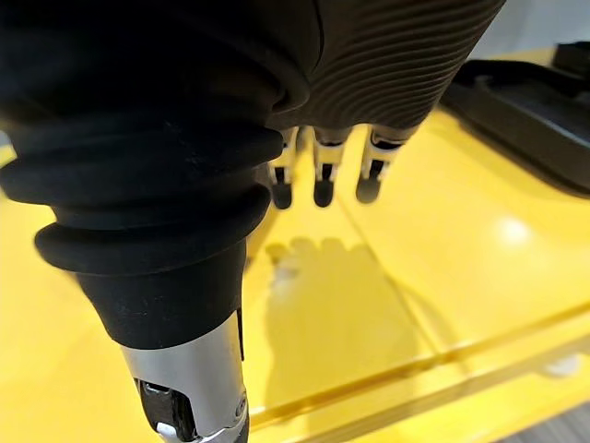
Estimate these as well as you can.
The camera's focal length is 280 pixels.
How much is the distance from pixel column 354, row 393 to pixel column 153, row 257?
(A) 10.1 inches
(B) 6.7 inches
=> (B)
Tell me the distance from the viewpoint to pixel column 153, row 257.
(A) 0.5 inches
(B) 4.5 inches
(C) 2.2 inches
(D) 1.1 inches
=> (C)
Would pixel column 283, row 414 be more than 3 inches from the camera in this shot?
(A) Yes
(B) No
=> (A)
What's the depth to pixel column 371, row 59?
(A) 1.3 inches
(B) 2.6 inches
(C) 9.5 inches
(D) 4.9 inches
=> (B)
